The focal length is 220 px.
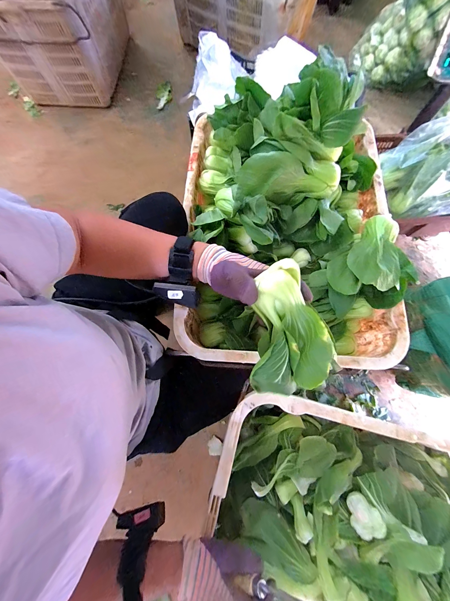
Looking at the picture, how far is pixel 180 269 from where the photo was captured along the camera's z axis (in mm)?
324

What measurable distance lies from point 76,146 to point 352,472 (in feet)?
5.143

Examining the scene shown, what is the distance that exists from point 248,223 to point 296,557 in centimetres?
59.3

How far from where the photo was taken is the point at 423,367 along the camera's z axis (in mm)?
607

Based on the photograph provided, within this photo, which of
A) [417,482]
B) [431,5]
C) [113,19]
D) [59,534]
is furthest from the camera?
[113,19]

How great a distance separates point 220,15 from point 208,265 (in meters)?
1.423

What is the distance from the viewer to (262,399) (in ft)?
1.316

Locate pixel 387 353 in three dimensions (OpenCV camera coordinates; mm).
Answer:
(320, 104, 433)

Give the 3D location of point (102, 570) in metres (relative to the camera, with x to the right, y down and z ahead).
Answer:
(-0.171, 0.376, 0.307)

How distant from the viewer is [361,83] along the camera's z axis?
1.461 feet

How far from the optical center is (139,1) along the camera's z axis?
1305 mm

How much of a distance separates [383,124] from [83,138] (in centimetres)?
148.4

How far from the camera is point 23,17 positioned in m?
0.777

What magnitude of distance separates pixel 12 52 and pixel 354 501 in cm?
177.3

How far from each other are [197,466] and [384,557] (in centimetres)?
50.7

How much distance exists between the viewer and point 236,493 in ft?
1.502

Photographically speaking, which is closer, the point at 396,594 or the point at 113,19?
the point at 396,594

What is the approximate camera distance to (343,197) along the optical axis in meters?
0.548

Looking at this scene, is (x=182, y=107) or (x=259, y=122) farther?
(x=182, y=107)

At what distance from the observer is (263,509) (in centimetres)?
41.4

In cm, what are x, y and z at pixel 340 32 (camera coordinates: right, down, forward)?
(65.0, -150.7, 123.7)

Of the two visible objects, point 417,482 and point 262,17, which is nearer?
point 417,482

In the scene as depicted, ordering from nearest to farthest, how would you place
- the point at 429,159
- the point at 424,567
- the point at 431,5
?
1. the point at 424,567
2. the point at 429,159
3. the point at 431,5
